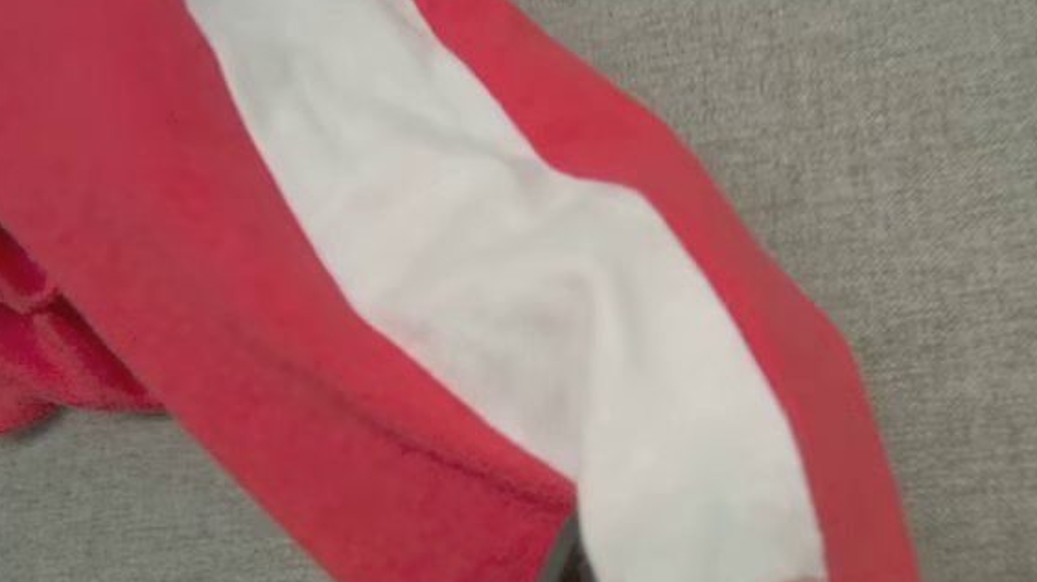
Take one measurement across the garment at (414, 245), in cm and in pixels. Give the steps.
Real size ~ 7.1 cm
Edges: (192, 434), (607, 83)
Size in pixels = sqrt((607 - 192)**2 + (434 - 83)**2) = 544 px
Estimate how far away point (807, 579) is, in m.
0.076
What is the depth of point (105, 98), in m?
0.117
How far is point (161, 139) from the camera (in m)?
0.115
